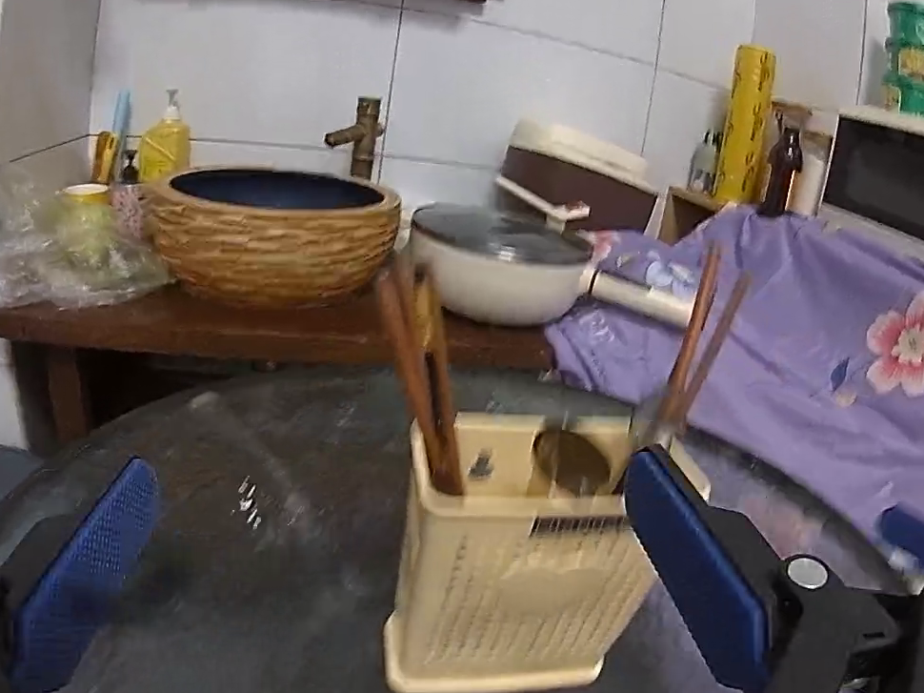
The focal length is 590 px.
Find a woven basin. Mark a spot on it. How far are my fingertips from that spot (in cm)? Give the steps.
Where the fingertips would meet: pixel (392, 438), depth ≈ 13.1 cm
Woven basin: pixel (274, 241), depth ≈ 72.3 cm
Forward = object depth - fingertip depth = 72.3 - 13.1 = 59.2 cm
Right of the fingertips ≈ -14.9 cm
Down from the fingertips ≈ -9.0 cm
Total distance = sqrt(forward^2 + right^2 + down^2) = sqrt(59.2^2 + (-14.9)^2 + (-9.0)^2) = 61.7 cm
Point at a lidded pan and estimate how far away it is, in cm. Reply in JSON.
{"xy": [503, 264], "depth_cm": 77.3}
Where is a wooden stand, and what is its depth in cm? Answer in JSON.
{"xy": [243, 327], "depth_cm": 72.9}
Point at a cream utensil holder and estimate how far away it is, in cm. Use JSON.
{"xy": [509, 569], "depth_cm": 24.4}
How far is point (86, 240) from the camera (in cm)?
73.7
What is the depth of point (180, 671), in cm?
27.0
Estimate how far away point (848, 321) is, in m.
0.74
